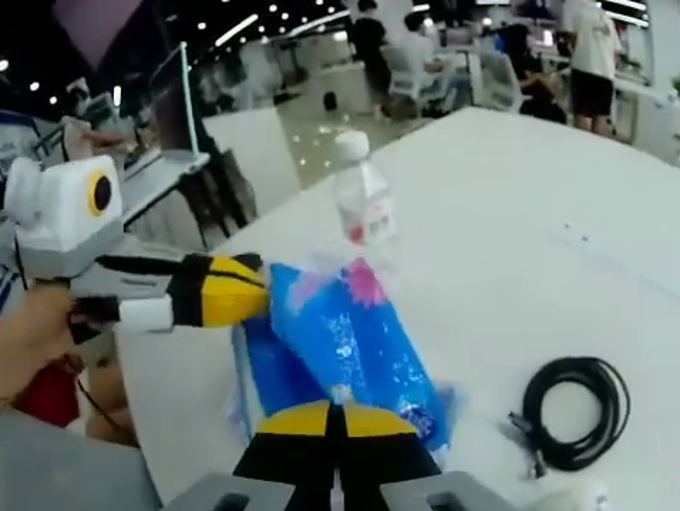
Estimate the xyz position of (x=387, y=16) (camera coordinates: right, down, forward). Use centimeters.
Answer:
(51.0, -253.3, 242.2)

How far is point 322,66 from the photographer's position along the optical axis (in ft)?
13.914

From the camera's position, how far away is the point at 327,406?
0.108m

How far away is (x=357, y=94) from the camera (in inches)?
155.75

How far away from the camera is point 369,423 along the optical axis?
0.290 ft

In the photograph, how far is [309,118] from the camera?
14.568 ft

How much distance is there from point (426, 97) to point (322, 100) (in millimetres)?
2463

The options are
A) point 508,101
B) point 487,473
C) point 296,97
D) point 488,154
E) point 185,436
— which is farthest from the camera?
point 296,97

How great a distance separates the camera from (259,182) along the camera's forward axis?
1.918 m

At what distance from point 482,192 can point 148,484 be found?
2.056ft

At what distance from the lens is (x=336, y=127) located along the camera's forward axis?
3808 mm

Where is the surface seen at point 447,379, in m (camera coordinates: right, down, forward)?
(0.090, 0.101, 0.224)

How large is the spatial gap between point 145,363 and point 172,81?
1.741ft

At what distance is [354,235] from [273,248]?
19.9 cm

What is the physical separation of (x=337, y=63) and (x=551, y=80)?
3.488 meters

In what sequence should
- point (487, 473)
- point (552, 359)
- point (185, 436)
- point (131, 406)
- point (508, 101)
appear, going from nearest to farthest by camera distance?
1. point (487, 473)
2. point (552, 359)
3. point (185, 436)
4. point (131, 406)
5. point (508, 101)

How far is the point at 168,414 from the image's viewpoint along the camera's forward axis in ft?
0.880

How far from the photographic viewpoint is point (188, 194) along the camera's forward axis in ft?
5.031

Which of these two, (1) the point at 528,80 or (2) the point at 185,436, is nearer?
(2) the point at 185,436

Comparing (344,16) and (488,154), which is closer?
(488,154)

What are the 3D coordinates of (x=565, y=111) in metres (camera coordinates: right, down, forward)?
(1.725, -1.131, 1.642)

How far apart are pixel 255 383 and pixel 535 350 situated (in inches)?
9.86

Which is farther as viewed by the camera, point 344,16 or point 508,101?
point 344,16
